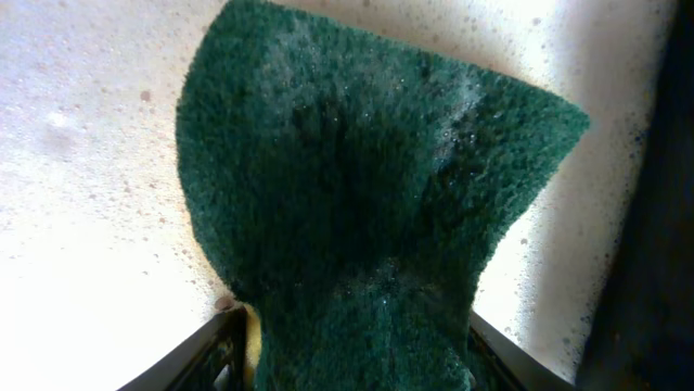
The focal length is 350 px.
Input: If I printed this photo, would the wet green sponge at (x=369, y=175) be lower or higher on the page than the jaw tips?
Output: In the photo, the wet green sponge at (x=369, y=175) appears higher than the jaw tips.
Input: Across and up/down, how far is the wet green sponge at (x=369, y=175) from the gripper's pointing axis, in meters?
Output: Shift 0.006 meters to the right and 0.040 meters up.
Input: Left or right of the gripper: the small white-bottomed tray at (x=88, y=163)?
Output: Left, that's it.
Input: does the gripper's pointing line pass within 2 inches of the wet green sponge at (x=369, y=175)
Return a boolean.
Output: True
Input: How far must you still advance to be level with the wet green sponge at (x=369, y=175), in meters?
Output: About 0.007 meters.
